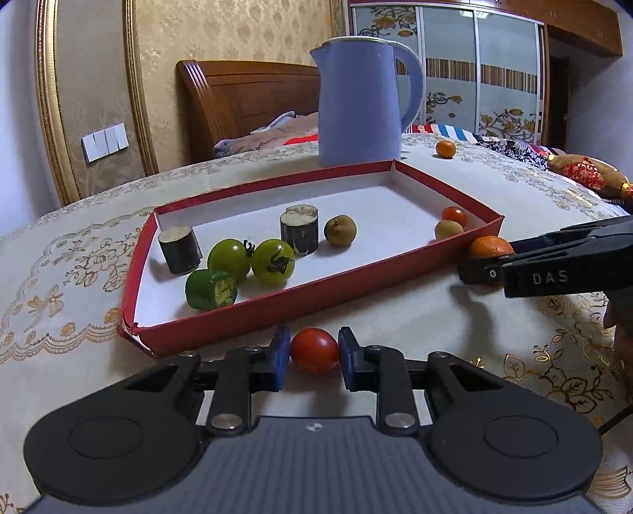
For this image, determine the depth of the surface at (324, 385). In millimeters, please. The surface at (324, 385) sits about 152 mm away.
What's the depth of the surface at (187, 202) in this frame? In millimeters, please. The depth is 304 mm.
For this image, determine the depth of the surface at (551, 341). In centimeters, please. 15.1 cm, roughly.
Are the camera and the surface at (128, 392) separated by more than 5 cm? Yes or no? yes
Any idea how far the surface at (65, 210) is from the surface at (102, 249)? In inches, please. Roughly 13.0 in in a straight line.
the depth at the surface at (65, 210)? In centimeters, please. About 46.3 cm from the camera.
